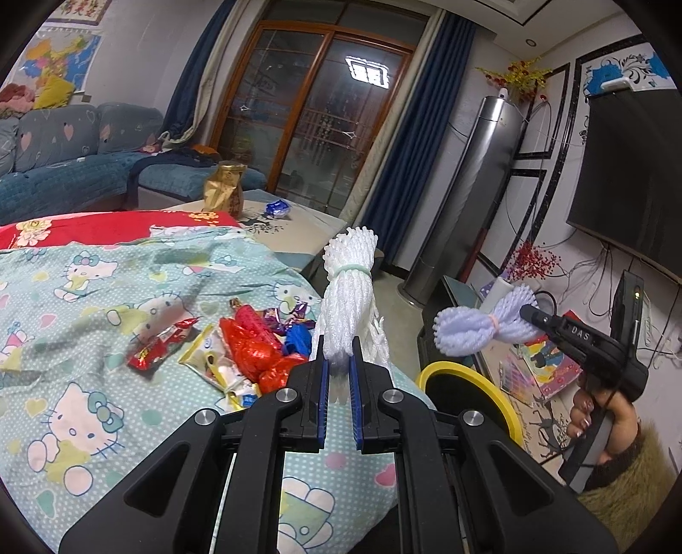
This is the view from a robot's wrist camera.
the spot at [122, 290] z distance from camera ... 0.27 m
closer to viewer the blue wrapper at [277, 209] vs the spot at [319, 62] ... the blue wrapper at [277, 209]
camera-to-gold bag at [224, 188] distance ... 0.95 m
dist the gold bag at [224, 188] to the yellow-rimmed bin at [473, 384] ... 1.09 m
